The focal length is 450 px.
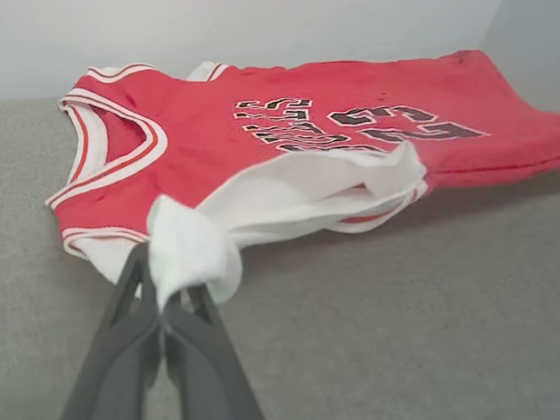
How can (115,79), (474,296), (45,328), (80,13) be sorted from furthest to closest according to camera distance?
(80,13) > (115,79) > (474,296) > (45,328)

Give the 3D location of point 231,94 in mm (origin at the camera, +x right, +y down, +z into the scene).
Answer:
(-39, -95, 364)

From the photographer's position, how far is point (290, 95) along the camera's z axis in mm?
373

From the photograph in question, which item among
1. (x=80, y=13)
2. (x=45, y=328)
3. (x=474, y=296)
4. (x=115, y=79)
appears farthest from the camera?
(x=80, y=13)

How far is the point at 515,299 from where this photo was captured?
0.866 feet

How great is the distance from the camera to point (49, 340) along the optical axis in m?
0.193

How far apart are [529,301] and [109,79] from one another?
0.319 m

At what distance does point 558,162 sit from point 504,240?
7.6cm

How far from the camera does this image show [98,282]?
0.219 metres

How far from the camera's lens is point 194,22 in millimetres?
554

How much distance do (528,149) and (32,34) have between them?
1.639 feet

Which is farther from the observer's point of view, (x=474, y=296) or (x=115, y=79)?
(x=115, y=79)

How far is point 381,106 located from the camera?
1.261 feet

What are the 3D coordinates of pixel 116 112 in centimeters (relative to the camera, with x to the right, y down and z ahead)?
(-12.0, -7.3, 31.5)

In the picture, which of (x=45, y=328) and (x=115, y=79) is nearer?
(x=45, y=328)

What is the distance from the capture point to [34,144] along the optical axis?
0.942 feet

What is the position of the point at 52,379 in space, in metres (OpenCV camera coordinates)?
(-0.097, 0.075, 0.182)

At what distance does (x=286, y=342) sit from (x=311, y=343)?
12mm

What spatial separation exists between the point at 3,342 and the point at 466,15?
76.9cm

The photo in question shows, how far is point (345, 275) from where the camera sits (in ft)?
0.833

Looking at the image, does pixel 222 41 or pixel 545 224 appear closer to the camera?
pixel 545 224

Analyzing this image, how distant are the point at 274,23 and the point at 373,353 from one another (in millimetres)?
498

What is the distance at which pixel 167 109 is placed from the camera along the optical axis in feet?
1.089
